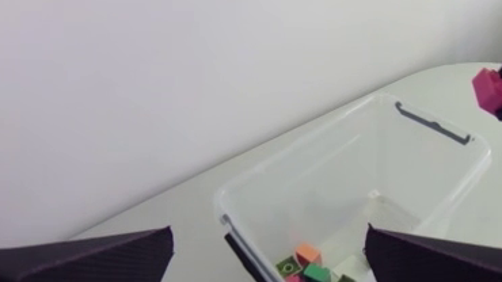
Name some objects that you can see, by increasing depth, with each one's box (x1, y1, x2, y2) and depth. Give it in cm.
- orange block: [294, 243, 322, 267]; 40.8 cm
- green block: [275, 256, 301, 278]; 41.1 cm

